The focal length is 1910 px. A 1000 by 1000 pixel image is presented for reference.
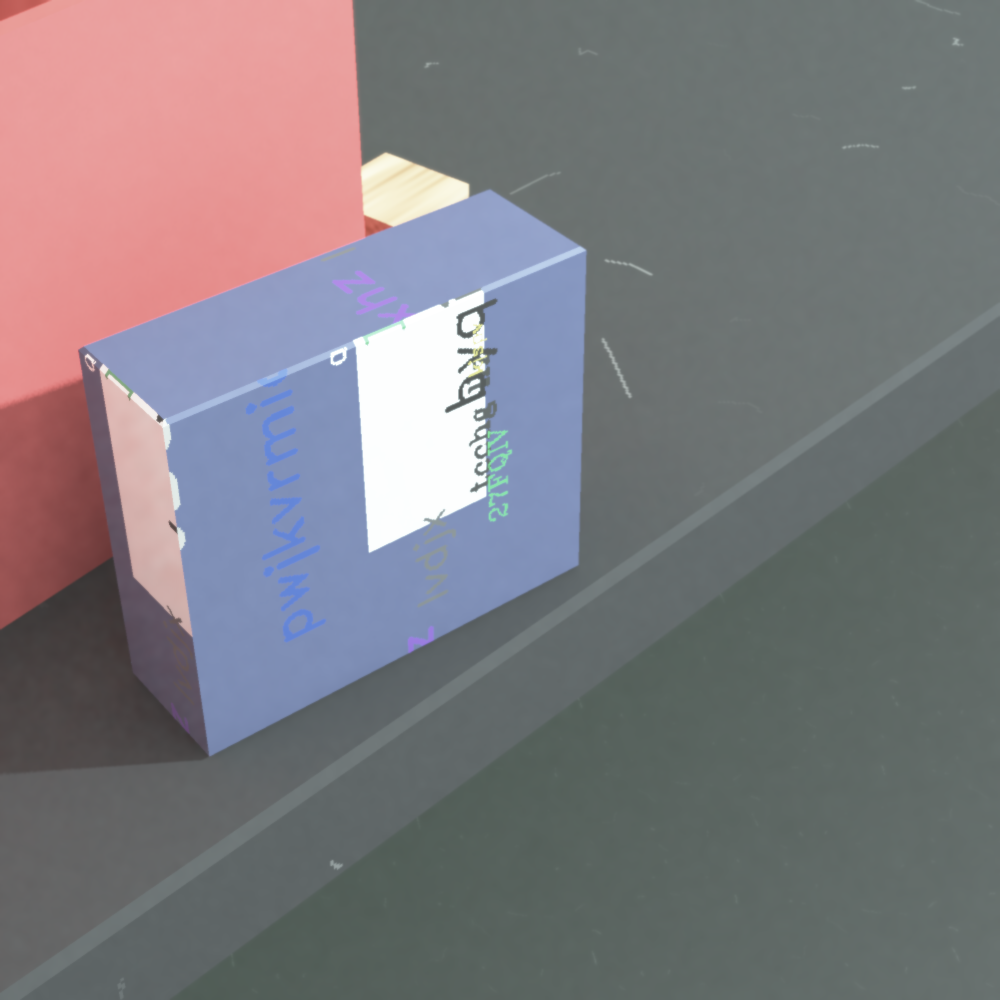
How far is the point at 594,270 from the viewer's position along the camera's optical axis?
19.54 inches

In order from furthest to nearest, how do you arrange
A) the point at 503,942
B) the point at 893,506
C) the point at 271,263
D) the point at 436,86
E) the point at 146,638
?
the point at 893,506 > the point at 503,942 > the point at 436,86 > the point at 271,263 > the point at 146,638

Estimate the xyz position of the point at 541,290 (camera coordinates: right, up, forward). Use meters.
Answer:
(0.008, 0.039, 0.353)

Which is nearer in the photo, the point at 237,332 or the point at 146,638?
the point at 237,332

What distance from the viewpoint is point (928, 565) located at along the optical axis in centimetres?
153.0

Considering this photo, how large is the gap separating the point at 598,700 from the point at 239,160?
41.46 inches

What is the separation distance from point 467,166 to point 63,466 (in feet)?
0.643

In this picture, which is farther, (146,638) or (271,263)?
(271,263)

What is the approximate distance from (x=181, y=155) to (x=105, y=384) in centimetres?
6.9

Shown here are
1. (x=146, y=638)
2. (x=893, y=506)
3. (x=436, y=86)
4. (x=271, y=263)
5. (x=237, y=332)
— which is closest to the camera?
(x=237, y=332)

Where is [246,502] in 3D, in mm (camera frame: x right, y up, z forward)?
(-44, 0, 332)

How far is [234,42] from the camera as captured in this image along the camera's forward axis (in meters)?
0.374

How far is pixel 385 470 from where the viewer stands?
35.0 centimetres

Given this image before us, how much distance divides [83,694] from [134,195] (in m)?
0.098

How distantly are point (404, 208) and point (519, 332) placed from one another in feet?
0.404

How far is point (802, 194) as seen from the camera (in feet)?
1.729

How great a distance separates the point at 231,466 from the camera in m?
0.326

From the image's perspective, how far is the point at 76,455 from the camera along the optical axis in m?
0.386

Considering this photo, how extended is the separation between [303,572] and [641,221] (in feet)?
0.663

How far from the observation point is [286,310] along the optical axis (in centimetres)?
33.8

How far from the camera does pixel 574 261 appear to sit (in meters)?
0.354

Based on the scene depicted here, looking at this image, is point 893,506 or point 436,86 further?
point 893,506

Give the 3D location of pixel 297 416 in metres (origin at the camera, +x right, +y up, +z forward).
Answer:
(-0.035, 0.014, 0.330)
